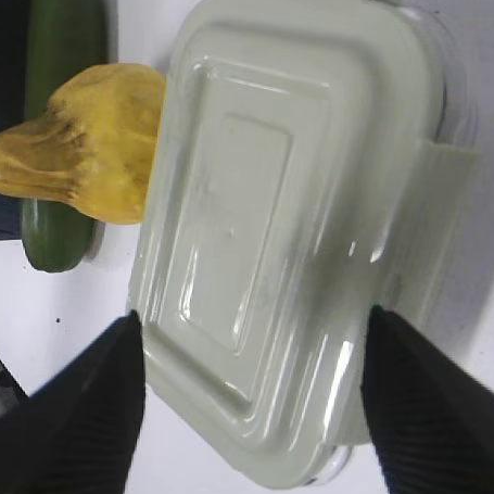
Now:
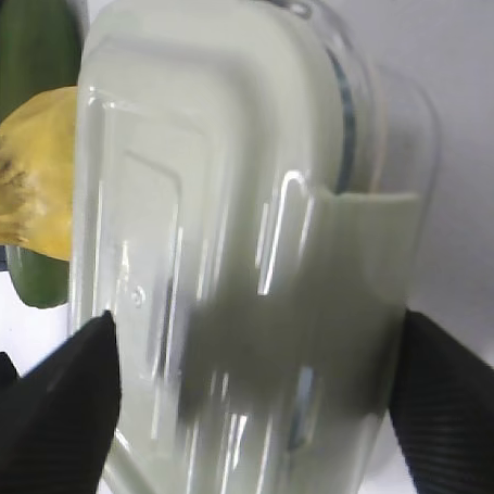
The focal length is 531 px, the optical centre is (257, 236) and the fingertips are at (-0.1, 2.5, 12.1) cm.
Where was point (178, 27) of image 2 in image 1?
[302, 16]
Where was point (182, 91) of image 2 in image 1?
[306, 64]
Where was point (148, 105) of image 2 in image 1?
[265, 74]
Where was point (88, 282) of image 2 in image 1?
[170, 225]
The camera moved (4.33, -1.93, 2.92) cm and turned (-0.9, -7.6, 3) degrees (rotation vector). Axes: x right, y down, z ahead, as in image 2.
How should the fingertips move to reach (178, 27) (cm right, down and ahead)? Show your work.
Same point in image 1: (302, 16)
Lens distortion: small
Corrected for the turn = (302, 16) rotated by (0.9, 7.6, -3) degrees = (362, -2)
Shift in x = 362 - 178 = 184 px
Pixels from centre = 362 - 257 = 105 px
Depth = (focal length * move right - pixels from centre * move ahead) / shift = (531 * 4.33 - 105 * 2.92) / 184 = (2299.23 - 306.6) / 184 = 1992.63 / 184 = 10.8 cm
Right of the camera = (x - centre x) * depth / focal length = (178 - 257) * 10.8 / 531 = -1.6 cm
Down from the camera = (y - centre y) * depth / focal length = (27 - 236) * 10.8 / 531 = -4.3 cm
From the fingertips = (right, down, depth) - fingertips = (-1.6, -4.3, 10.8) - (-0.1, 2.5, 12.1) = (-1.5, -6.8, -1.3) cm
Would closing now pinch that exact spot? no
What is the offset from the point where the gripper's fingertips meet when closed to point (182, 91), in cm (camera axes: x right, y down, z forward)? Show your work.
Same point in image 1: (306, 64)
Lens distortion: small
Corrected for the turn = (306, 64) rotated by (0.9, 7.6, -3) degrees = (369, 47)
Shift in x = 369 - 182 = 187 px
Pixels from centre = 369 - 257 = 112 px
Depth = (focal length * move right - pixels from centre * move ahead) / shift = (531 * 4.33 - 112 * 2.92) / 187 = (2299.23 - 327.04) / 187 = 1972.19 / 187 = 10.5 cm
Right of the camera = (x - centre x) * depth / focal length = (182 - 257) * 10.5 / 531 = -1.5 cm
Down from the camera = (y - centre y) * depth / focal length = (91 - 236) * 10.5 / 531 = -2.9 cm
From the fingertips = (right, down, depth) - fingertips = (-1.5, -2.9, 10.5) - (-0.1, 2.5, 12.1) = (-1.4, -5.4, -1.6) cm
Would closing now pinch that exact spot? no
